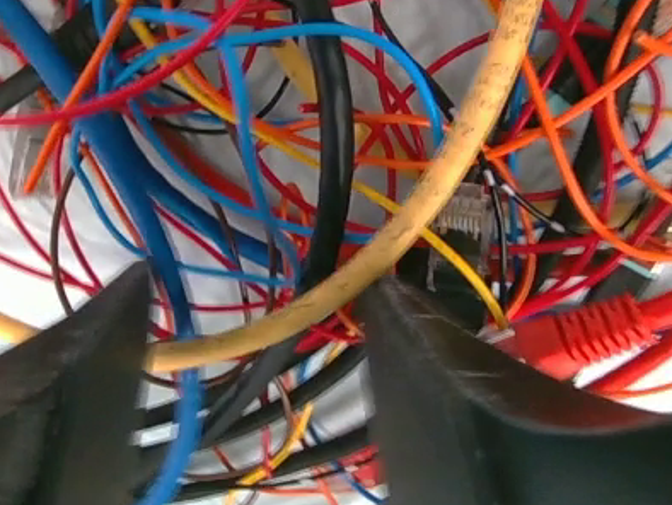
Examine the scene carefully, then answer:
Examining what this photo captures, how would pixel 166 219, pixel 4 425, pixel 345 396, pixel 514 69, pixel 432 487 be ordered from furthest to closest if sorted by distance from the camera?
pixel 345 396 → pixel 166 219 → pixel 514 69 → pixel 432 487 → pixel 4 425

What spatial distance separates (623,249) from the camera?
140 millimetres

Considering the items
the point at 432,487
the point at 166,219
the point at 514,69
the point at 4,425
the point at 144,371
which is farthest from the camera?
the point at 166,219

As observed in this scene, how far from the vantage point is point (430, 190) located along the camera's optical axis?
0.117m

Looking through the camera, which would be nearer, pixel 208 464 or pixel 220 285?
pixel 220 285

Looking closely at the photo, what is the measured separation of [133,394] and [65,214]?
3.19 inches

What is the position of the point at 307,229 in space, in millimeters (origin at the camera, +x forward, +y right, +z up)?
(158, -7, 6)

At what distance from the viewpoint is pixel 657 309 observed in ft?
0.450

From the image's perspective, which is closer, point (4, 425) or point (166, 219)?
point (4, 425)

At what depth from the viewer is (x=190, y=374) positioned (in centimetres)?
15.8

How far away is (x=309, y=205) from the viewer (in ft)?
0.541

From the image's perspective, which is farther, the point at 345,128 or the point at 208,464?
the point at 208,464

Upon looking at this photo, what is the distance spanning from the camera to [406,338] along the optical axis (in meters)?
0.101

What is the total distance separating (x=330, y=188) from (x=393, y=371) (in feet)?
0.125

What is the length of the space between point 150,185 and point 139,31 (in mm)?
39

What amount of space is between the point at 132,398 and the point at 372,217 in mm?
75

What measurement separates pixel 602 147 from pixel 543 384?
0.228 feet

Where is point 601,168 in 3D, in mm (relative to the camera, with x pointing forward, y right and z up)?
(145, 55, 18)

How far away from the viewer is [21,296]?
20.4 cm

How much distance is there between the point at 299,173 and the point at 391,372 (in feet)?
0.227

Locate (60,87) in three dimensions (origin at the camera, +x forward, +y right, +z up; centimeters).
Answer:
(13.2, -5.7, 3.4)

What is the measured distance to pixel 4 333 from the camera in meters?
0.172

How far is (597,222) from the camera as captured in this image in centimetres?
13.4
